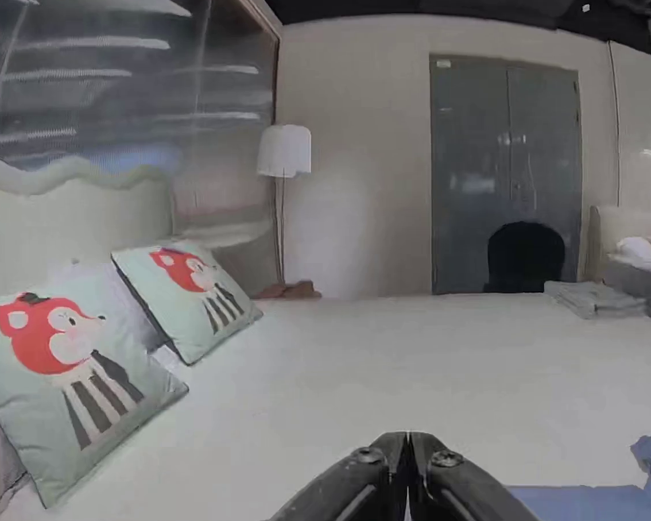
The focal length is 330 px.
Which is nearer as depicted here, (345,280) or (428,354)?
(428,354)

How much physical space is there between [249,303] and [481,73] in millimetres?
2729

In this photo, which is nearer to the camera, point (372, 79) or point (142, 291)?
point (142, 291)

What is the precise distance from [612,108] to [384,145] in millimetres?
2315

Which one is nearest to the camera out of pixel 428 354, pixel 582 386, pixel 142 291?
pixel 582 386

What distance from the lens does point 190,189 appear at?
1.757 meters

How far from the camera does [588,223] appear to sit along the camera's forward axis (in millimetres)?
2319

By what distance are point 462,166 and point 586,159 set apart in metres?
1.241

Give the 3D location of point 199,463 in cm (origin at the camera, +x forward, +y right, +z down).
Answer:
(44.2, -22.3, 30.8)

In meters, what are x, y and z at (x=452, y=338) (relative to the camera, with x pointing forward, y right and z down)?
(0.816, 0.338, 0.210)

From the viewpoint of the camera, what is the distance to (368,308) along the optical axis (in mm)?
1165

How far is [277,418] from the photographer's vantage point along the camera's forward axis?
21.78 inches

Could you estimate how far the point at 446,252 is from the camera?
8.890 feet

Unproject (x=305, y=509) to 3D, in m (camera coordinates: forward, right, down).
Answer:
(0.063, -0.009, 0.057)

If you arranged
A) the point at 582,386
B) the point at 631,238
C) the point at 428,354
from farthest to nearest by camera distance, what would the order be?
the point at 631,238
the point at 428,354
the point at 582,386

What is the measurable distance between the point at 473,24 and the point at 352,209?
6.911ft

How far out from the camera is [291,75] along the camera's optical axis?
280.3 cm

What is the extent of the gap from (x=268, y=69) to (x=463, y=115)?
178.3 centimetres

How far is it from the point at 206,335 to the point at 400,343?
544 millimetres

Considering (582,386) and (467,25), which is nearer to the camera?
(582,386)

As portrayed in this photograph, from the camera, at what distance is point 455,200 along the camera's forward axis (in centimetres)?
262.5

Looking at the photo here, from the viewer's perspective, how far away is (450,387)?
22.73 inches

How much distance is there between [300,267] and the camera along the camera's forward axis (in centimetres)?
300.0
